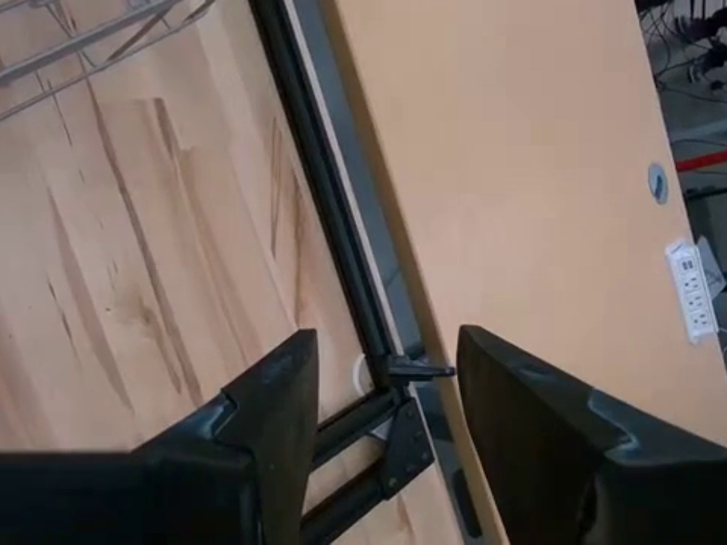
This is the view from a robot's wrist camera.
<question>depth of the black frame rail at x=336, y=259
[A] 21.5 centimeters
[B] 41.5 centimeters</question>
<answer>[B] 41.5 centimeters</answer>
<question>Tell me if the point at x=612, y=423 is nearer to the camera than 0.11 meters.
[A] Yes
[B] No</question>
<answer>[A] Yes</answer>
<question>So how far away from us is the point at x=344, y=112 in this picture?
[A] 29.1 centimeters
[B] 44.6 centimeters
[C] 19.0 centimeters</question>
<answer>[B] 44.6 centimeters</answer>
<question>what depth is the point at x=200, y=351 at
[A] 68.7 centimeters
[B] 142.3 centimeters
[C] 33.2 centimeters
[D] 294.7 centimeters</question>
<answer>[C] 33.2 centimeters</answer>
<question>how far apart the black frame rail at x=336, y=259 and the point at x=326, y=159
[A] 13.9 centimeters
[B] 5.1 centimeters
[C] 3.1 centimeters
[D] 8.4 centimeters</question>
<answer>[D] 8.4 centimeters</answer>
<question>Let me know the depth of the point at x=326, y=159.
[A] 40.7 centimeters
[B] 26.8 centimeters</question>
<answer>[A] 40.7 centimeters</answer>
